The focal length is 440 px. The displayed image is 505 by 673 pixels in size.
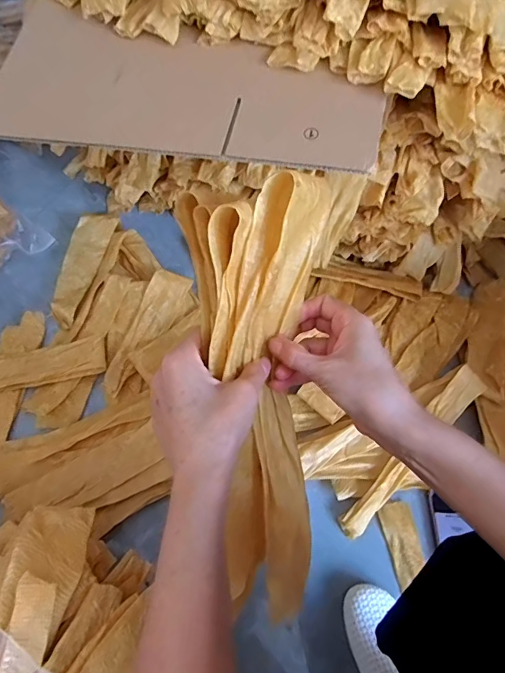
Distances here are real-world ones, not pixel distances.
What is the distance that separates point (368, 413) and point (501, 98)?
56.6 cm

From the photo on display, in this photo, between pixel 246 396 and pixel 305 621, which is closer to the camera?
pixel 246 396

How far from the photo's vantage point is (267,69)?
0.668m

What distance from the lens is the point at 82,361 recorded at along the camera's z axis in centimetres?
85.4

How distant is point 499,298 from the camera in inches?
39.20

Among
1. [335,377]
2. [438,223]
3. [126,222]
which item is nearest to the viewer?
[335,377]

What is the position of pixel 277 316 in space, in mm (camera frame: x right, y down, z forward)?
(20, -16, 350)

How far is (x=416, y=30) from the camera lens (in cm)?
61.9

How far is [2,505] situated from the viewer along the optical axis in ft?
2.319

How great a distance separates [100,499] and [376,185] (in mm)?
729

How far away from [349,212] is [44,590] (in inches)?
29.68

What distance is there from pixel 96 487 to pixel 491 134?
2.643 ft

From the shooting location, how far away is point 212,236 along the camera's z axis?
0.290 metres

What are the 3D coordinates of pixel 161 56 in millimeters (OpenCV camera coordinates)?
(-144, -443, 692)

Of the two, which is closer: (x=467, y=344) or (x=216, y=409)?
(x=216, y=409)

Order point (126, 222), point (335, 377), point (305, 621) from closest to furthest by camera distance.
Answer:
point (335, 377) < point (305, 621) < point (126, 222)

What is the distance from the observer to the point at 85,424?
0.792 m

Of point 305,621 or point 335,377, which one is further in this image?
point 305,621

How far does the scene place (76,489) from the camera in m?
0.733

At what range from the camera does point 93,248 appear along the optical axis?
1005 mm

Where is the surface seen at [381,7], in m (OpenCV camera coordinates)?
(0.177, -0.454, 0.604)

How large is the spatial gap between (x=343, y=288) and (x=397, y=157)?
303 mm

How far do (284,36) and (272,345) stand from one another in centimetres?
53.2
